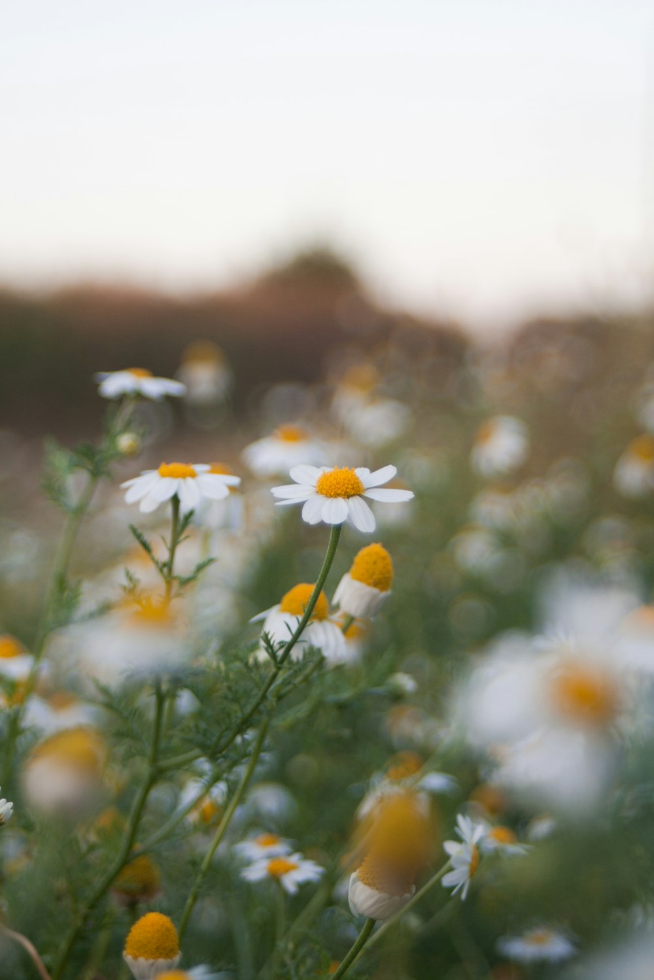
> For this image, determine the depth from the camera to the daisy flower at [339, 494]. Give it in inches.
9.9 in
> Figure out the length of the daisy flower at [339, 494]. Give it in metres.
0.029 m
